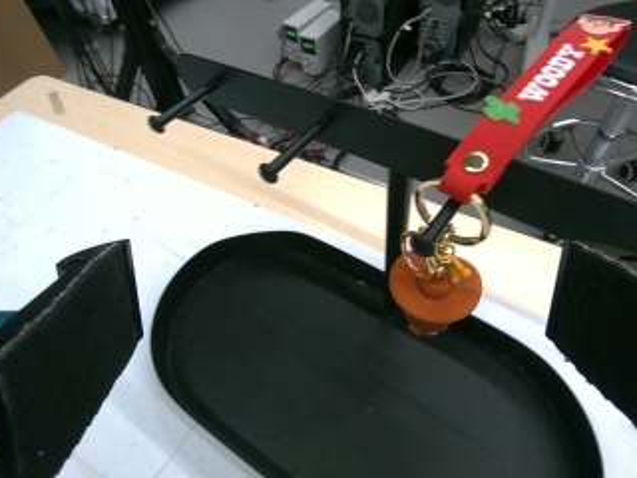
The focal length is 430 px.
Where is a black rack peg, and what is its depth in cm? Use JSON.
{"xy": [160, 120], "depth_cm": 19.8}
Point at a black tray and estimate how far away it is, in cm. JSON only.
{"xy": [333, 397], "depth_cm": 29.3}
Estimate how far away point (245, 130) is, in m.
1.41
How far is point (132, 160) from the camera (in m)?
0.47
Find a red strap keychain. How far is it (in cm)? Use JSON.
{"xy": [434, 281], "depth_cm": 19.3}
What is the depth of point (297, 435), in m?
0.28
